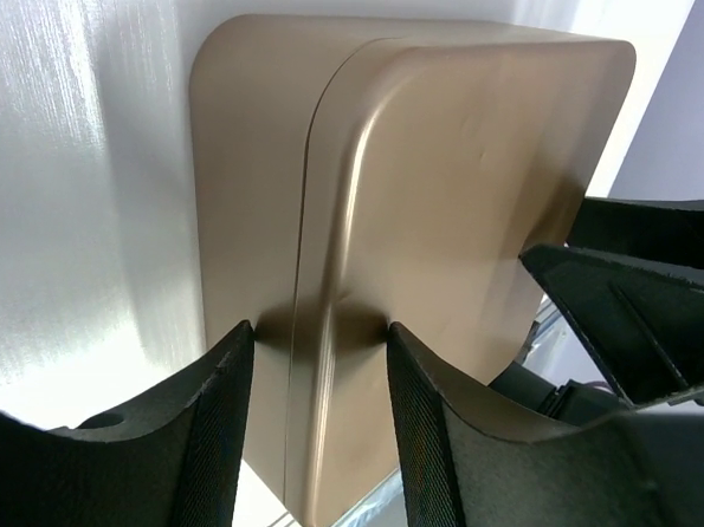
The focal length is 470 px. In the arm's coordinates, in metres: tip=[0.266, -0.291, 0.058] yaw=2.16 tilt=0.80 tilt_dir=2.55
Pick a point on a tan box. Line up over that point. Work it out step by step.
Tan box: at (381, 161)
Spot straight below the gripper: (318, 333)
Offset right in the image ≈ 0.001 m
Offset up in the image ≈ 0.062 m
Image right, in the arm's axes = (cos(yaw), sin(yaw)) = (cos(2.16), sin(2.16)) = (-0.556, 0.831)
Image up, in the arm's axes = (-sin(yaw), cos(yaw)) = (-0.831, -0.556)
Move = offset right × image right + offset up × image up = 0.001 × (-0.556, 0.831) + 0.062 × (-0.831, -0.556) = (-0.052, -0.034) m
Target = tip + move = (0.266, -0.291) + (-0.052, -0.034) = (0.214, -0.325) m
Distance to move = √((-0.052)² + (-0.034)²) = 0.062 m
Lined up before moving (within 0.02 m)? 0.062 ≥ 0.02, so no
